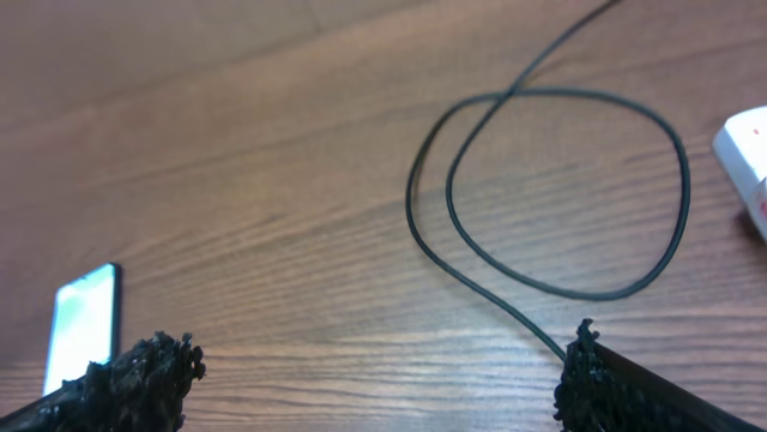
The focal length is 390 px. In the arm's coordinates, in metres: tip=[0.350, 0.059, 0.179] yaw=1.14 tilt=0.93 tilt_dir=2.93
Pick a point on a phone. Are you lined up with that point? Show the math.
Phone: pixel (86, 307)
Where the gripper would land, going straight down: (462, 393)
Offset right in the picture ≈ -0.362 m
Offset up in the picture ≈ 0.078 m
Picture right, in the arm's axes = (cos(yaw), sin(yaw)) = (cos(1.14), sin(1.14)) = (0.418, 0.909)
Picture up, in the arm's axes = (-sin(yaw), cos(yaw)) = (-0.909, 0.418)
Move = offset right × picture right + offset up × picture up = -0.362 × (0.418, 0.909) + 0.078 × (-0.909, 0.418) = (-0.222, -0.296) m
New position = tip + move = (0.350, 0.059) + (-0.222, -0.296) = (0.128, -0.237) m
Length of the move = √((-0.222)² + (-0.296)²) = 0.370 m
Lined up (within 0.02 m)? 0.370 ≥ 0.02, so no
